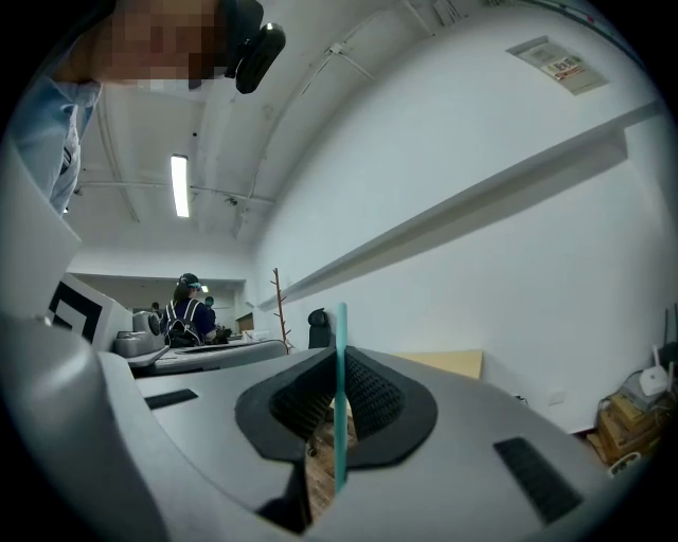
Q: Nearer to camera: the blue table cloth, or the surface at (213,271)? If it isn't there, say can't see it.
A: can't see it
Q: Camera-to-straw range? If it isn't there, say can't see it.
A: 0.10 metres.
Q: As seen in the photo, which lies farther from the camera: the surface at (203,252) or the surface at (482,246)?
A: The surface at (203,252).
